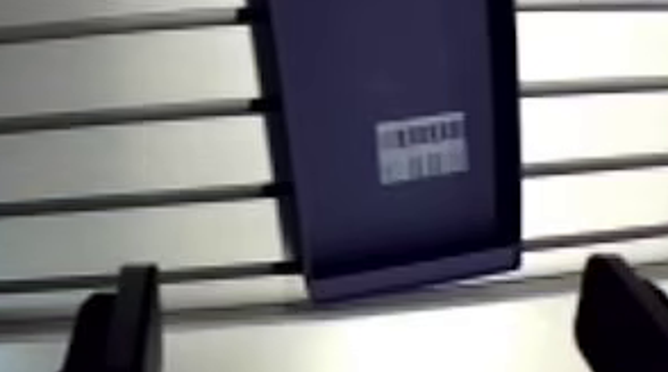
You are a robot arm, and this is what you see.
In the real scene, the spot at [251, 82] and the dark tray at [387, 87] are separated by 3 inches, point to point.
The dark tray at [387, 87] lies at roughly 18 inches from the camera.
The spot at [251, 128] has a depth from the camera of 18 inches.
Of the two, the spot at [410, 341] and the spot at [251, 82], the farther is the spot at [410, 341].
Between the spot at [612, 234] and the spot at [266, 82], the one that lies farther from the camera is the spot at [612, 234].
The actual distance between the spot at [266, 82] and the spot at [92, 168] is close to 4 inches.
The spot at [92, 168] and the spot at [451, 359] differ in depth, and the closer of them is the spot at [92, 168].
